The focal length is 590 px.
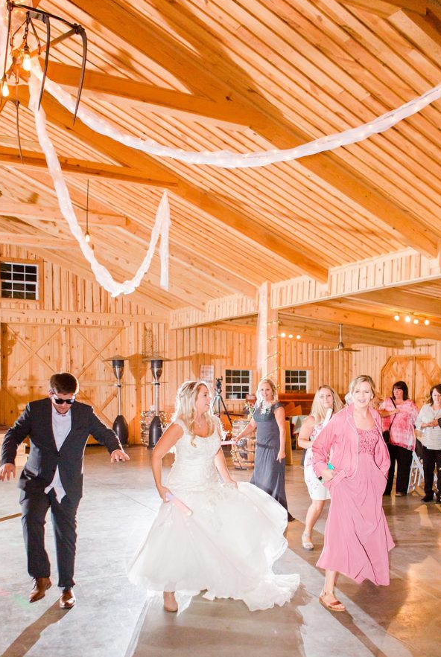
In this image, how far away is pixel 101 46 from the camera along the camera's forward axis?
585 centimetres

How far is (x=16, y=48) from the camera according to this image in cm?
392

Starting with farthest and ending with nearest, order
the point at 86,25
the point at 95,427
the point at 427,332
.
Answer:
the point at 427,332 > the point at 86,25 > the point at 95,427

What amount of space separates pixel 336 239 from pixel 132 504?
4.40m

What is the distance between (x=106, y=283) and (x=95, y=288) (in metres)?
8.25

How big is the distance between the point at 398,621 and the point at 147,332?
37.6 feet

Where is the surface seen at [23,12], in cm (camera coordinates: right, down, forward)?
(-125, -201, 370)

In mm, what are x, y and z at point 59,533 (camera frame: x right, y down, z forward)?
(-1131, 1436, 4103)

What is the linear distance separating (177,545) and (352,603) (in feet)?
4.59

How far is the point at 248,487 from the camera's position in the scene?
4.52m

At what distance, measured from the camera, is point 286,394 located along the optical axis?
1541 centimetres

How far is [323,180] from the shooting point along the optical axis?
20.4 feet

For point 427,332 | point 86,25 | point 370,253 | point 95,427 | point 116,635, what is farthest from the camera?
point 427,332

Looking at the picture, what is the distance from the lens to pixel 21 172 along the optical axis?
9.56 m

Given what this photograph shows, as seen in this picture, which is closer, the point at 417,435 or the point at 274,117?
the point at 274,117

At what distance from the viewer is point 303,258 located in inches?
344

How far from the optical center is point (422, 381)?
15958 millimetres

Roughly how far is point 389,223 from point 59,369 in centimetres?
954

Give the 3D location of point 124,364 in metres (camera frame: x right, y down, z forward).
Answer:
(-2.30, 0.87, 13.95)

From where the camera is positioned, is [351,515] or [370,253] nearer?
[351,515]

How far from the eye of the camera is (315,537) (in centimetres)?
594

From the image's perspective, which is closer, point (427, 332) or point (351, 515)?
point (351, 515)

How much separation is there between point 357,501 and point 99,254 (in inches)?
401
